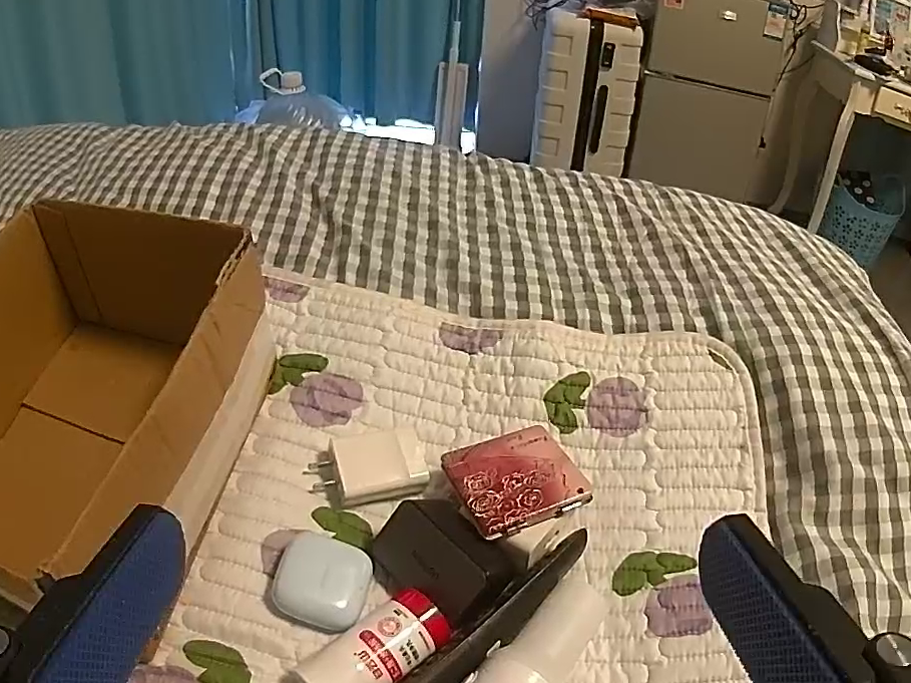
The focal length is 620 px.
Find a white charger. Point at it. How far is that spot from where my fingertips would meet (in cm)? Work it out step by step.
Where the fingertips would meet: pixel (450, 504), depth ≈ 12.9 cm
White charger: pixel (376, 466), depth ≈ 35.2 cm
Ahead = object depth − fingertip depth = 35.2 − 12.9 = 22.3 cm
Right of the fingertips ≈ -4.1 cm
Down from the fingertips ≈ 4.1 cm
Distance = √(ahead² + right² + down²) = √(22.3² + (-4.1)² + 4.1²) = 23.0 cm
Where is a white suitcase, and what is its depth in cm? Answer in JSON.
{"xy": [590, 90], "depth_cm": 163.3}
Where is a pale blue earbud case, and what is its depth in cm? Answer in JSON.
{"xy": [319, 580], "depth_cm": 29.2}
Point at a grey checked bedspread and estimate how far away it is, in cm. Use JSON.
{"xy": [545, 233], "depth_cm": 53.0}
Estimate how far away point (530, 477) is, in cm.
34.2
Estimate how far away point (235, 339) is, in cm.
30.9
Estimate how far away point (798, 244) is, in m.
0.515
